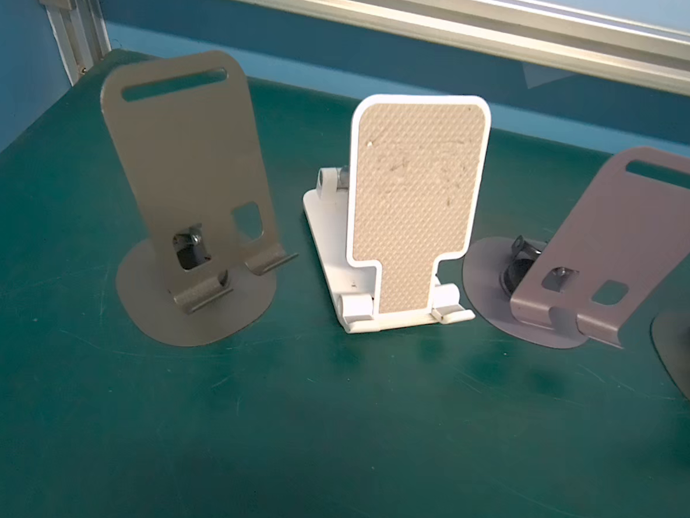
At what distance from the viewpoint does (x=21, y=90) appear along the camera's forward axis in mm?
314

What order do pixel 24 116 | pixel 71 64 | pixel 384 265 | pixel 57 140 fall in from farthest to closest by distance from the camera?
pixel 71 64, pixel 24 116, pixel 57 140, pixel 384 265

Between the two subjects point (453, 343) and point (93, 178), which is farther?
point (93, 178)

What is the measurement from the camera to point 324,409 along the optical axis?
17.6cm

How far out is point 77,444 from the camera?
0.475 feet

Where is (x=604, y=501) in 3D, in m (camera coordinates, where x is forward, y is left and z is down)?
(0.173, -0.117, 0.103)

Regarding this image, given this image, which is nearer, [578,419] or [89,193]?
[578,419]

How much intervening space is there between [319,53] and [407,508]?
13.58 inches

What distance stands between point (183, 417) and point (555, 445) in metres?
0.177

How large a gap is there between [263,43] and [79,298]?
10.63 inches

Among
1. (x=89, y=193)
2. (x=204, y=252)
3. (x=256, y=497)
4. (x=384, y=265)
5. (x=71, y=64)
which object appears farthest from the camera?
(x=71, y=64)

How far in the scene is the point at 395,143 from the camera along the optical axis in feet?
0.579

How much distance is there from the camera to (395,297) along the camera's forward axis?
0.201m

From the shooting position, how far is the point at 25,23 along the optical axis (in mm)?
321

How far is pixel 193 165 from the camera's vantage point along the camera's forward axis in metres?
0.159

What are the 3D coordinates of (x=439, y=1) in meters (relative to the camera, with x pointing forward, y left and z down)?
(0.308, -0.063, -0.162)

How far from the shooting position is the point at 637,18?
0.350 m

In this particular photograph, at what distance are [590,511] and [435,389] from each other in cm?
8.1

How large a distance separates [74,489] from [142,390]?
0.143 ft

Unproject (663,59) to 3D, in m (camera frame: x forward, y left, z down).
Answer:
(0.324, -0.224, -0.127)

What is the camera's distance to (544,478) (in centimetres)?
17.5

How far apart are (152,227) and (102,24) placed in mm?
316

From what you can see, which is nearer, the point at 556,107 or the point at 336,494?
the point at 336,494
